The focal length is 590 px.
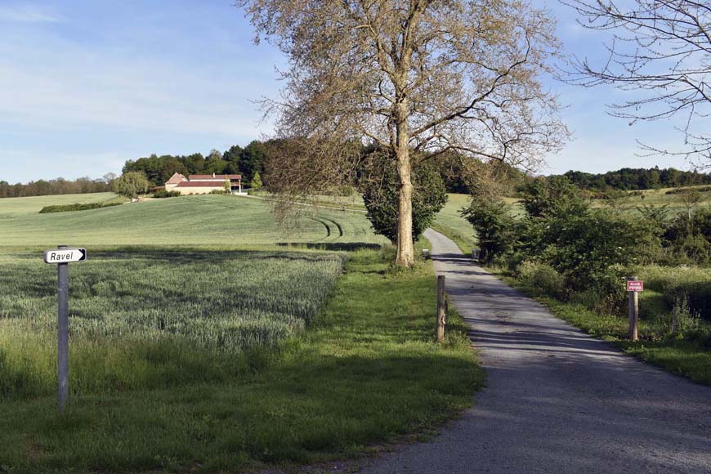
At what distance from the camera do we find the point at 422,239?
48.4 m

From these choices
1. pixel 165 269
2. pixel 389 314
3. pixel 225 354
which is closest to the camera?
pixel 225 354

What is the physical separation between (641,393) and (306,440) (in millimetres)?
4767

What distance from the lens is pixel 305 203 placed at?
25.3 metres

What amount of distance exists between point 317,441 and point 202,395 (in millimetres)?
2154

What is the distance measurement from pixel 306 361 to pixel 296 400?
2518 mm

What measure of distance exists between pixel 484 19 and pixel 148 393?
61.9ft

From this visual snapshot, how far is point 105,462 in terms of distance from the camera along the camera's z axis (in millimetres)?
4926

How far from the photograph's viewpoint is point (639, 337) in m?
11.4

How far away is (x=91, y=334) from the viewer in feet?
37.4

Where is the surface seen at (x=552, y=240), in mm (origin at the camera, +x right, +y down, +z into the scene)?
(6163, 115, 18562)

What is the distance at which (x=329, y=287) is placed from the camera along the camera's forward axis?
19922mm

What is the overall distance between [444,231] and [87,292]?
46498 millimetres

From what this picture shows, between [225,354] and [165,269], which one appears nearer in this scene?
[225,354]

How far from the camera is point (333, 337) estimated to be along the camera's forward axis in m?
11.4

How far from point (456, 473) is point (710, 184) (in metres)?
22.0

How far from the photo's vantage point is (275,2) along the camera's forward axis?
21.0 m

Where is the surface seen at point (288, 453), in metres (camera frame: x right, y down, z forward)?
(-0.60, 1.91, 5.26)

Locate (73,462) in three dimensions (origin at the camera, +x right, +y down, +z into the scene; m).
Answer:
(-2.33, 1.86, 4.91)

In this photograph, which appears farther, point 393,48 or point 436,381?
point 393,48

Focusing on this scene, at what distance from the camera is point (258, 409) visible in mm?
6410

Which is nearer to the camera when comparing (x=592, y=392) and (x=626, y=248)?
(x=592, y=392)

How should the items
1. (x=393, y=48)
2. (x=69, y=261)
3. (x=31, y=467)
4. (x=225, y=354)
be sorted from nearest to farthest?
1. (x=31, y=467)
2. (x=69, y=261)
3. (x=225, y=354)
4. (x=393, y=48)
